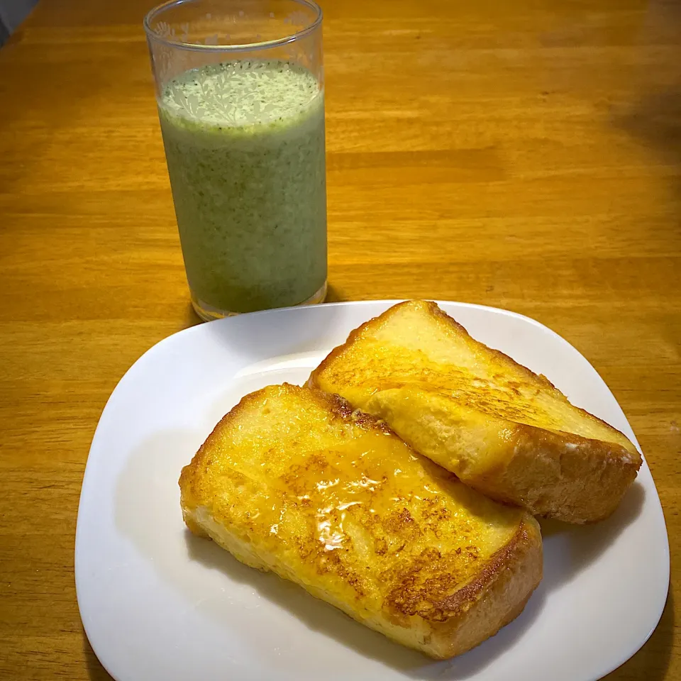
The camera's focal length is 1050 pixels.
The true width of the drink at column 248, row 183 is 6.1 centimetres.
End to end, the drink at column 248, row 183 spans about 10.0 centimetres.
